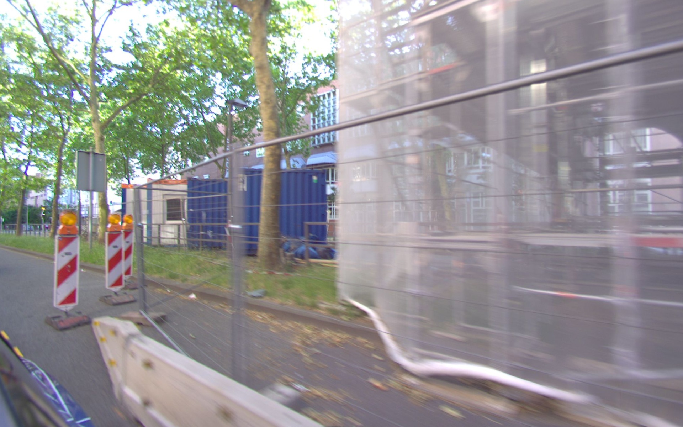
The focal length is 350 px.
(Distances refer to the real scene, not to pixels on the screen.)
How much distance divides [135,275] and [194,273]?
1620 millimetres

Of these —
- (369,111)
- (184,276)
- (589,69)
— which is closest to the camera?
(589,69)

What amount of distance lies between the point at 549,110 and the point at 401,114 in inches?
73.2

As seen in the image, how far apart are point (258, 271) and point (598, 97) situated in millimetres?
8025

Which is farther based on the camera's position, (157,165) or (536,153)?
(157,165)

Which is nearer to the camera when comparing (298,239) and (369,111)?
(369,111)

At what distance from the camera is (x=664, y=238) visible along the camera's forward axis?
2.55m

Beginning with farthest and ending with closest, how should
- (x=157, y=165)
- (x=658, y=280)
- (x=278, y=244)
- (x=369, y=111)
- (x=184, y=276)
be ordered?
(x=157, y=165) → (x=184, y=276) → (x=278, y=244) → (x=658, y=280) → (x=369, y=111)

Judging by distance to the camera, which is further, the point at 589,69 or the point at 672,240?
the point at 672,240

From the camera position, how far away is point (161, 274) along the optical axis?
938 cm

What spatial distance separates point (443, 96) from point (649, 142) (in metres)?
2.06

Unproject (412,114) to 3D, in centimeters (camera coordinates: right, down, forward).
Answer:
(32, -40, 151)

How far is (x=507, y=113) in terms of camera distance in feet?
10.3

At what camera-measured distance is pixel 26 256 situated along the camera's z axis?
17.3 m

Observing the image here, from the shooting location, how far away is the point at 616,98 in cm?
248

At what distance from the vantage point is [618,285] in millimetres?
2415

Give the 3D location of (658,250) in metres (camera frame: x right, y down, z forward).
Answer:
(2.18, 0.25, 2.40)

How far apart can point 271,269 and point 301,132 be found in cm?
663

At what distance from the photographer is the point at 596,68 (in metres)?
1.06

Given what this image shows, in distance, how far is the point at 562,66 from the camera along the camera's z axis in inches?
41.3

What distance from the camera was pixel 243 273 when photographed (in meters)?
9.08

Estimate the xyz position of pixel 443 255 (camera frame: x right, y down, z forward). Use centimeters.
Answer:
(89, 35, 297)

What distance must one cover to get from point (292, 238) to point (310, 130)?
369 inches
